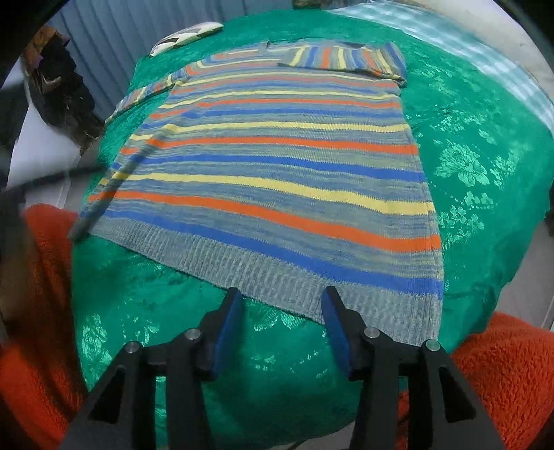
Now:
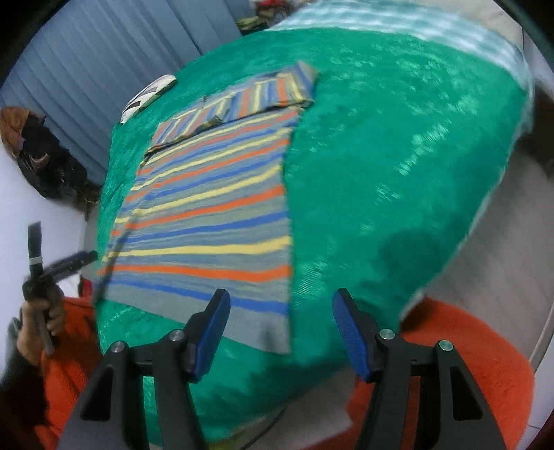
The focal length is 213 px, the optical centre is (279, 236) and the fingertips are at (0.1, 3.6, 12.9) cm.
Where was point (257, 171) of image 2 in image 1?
[372, 120]
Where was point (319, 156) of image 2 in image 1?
[437, 133]
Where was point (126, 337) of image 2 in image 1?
[128, 303]
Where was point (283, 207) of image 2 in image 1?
[419, 168]
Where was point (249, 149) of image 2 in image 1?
[347, 97]
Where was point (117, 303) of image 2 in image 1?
[112, 243]
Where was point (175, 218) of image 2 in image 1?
[235, 142]
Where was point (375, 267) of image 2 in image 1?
[500, 258]
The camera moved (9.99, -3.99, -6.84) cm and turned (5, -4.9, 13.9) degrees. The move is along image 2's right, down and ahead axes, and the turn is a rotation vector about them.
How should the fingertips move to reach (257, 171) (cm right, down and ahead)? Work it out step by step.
Match in image 1: (372, 120)
Lens distortion: too large to triangulate
Depth ≈ 24.2 cm
Right of the camera ≈ -2.5 cm
Down from the camera ≈ -7.7 cm
From the fingertips = (right, down, depth) - fingertips = (-2.5, -7.7, 24.2) - (0.1, 3.6, 12.9) = (-2.6, -11.3, 11.3) cm
Between the fingers? no
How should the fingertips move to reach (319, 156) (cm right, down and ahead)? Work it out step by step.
Match in image 1: (437, 133)
Lens distortion: too large to triangulate
Depth ≈ 21.6 cm
Right of the camera ≈ 4.4 cm
Down from the camera ≈ -8.7 cm
From the fingertips = (right, down, depth) - fingertips = (4.4, -8.7, 21.6) - (0.1, 3.6, 12.9) = (4.3, -12.3, 8.7) cm
Between the fingers? no
